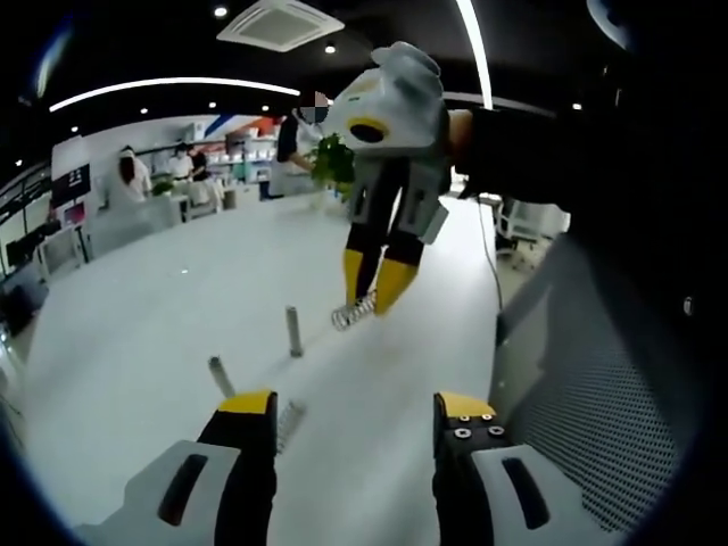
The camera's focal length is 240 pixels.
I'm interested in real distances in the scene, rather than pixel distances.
How far is pixel (x=265, y=315) to pixel (x=333, y=481)? No need to be exact. Spell it out.
twenty-four centimetres

Is it pixel (x=333, y=481) or pixel (x=521, y=375) that's closer to the camera?
pixel (x=333, y=481)

camera to pixel (x=465, y=388) distance pls
No need to be exact. Spell it out.
twenty-two centimetres

Could you estimate how far pixel (x=246, y=157) is from the camera? No need to be exact. Spell it out.
three hundred forty-four centimetres

Is it the case that pixel (x=265, y=315) lies farther from the camera than pixel (x=431, y=164)? True or false?
true

What's the range from the camera to pixel (x=308, y=421)? No need to be exact. Spell it out.
eighteen centimetres

How far is pixel (x=246, y=157) to pixel (x=431, y=164)? No need to be exact. Spell it out.
four hundred thirty-eight centimetres

